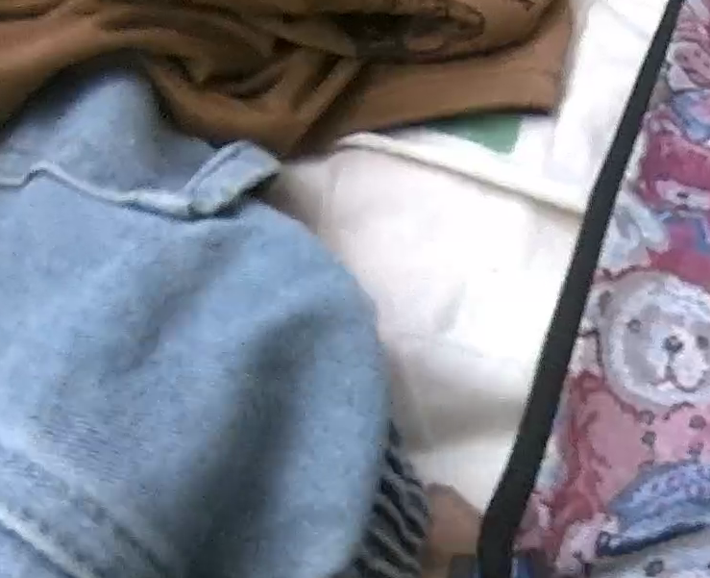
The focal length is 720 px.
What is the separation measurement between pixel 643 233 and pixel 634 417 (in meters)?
0.054

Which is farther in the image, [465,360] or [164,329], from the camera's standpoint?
[465,360]

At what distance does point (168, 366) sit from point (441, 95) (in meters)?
0.121

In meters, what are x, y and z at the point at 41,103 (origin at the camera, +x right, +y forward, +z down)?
(-0.090, 0.182, -0.054)

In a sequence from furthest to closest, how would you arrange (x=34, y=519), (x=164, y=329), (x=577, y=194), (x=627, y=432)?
(x=577, y=194), (x=627, y=432), (x=164, y=329), (x=34, y=519)

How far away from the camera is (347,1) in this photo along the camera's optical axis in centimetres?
18.4

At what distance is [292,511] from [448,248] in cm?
9.1

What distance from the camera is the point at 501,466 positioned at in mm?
151

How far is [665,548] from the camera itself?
13.8 centimetres

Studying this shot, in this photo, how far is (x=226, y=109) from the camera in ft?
0.630

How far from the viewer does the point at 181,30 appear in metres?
0.184

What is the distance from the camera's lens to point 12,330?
12.8cm

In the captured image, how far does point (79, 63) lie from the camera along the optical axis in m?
0.183

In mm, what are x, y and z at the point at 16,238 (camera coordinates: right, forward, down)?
(-75, 144, -14)

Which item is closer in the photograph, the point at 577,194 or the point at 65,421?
the point at 65,421

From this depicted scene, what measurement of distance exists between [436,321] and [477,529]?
0.054 meters

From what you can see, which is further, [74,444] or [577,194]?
[577,194]

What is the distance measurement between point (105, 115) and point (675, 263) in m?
0.151

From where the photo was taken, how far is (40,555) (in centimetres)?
9.7

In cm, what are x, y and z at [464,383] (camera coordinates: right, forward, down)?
(2.6, 16.4, 2.2)

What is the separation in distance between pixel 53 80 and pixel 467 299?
133 mm

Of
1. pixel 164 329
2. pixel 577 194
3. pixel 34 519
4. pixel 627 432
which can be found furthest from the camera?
pixel 577 194

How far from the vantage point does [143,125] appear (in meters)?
0.174
